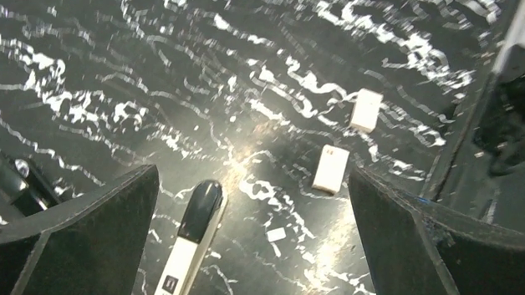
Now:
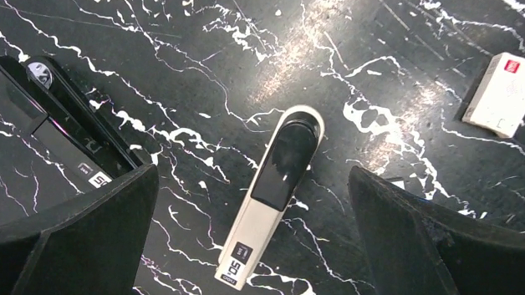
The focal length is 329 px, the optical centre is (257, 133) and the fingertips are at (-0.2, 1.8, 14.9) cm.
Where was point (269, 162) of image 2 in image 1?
[189, 208]
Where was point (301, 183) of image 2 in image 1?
[214, 238]
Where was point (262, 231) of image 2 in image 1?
[186, 262]
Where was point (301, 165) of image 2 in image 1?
[210, 208]
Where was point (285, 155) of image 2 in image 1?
[199, 201]
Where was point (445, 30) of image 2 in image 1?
[293, 136]
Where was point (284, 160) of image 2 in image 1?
[199, 205]
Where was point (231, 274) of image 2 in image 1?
out of view
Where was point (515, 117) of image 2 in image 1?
[338, 181]
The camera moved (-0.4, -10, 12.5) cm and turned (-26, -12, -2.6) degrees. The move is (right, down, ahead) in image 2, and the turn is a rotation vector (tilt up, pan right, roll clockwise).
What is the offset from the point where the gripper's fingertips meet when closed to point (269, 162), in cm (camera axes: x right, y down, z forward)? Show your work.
In image 1: (189, 208)
Lens distortion: small
With the camera's turn undone = (189, 208) rotated by (26, 12, 2.6) degrees = (260, 54)
Shift in y = 54 - 162 = -108 px
Pixels from centre = 54 - 133 = -79 px
Depth = (focal length * move down - pixels from centre * move ahead) / shift = (329 * (-10) - (-79) * 12.5) / (-108) = (-3290 - (-987.5)) / (-108) = -2302.5 / (-108) = 21.3 cm
Right of the camera = (x - centre x) * depth / focal length = (269 - 257) * 21.3 / 329 = 0.8 cm
Down from the camera = (y - centre y) * depth / focal length = (162 - 133) * 21.3 / 329 = 1.9 cm
Offset = (right, down, depth) - fingertips = (0.8, 1.9, 21.3) - (-0.2, 1.8, 14.9) = (1.0, 0.1, 6.4) cm
Is that point where the fingertips would close? no
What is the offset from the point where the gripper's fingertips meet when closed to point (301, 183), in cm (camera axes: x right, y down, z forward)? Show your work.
In image 1: (214, 238)
Lens distortion: small
With the camera's turn undone = (214, 238) rotated by (26, 12, 2.6) degrees = (284, 84)
Shift in y = 84 - 183 = -99 px
Pixels from centre = 84 - 133 = -49 px
Depth = (focal length * move down - pixels from centre * move ahead) / shift = (329 * (-10) - (-49) * 12.5) / (-99) = (-3290 - (-612.5)) / (-99) = -2677.5 / (-99) = 27.0 cm
Right of the camera = (x - centre x) * depth / focal length = (301 - 257) * 27.0 / 329 = 3.6 cm
Down from the camera = (y - centre y) * depth / focal length = (183 - 133) * 27.0 / 329 = 4.1 cm
Offset = (right, down, depth) - fingertips = (3.6, 4.1, 27.0) - (-0.2, 1.8, 14.9) = (3.8, 2.3, 12.1) cm
Is that point where the fingertips would close? no
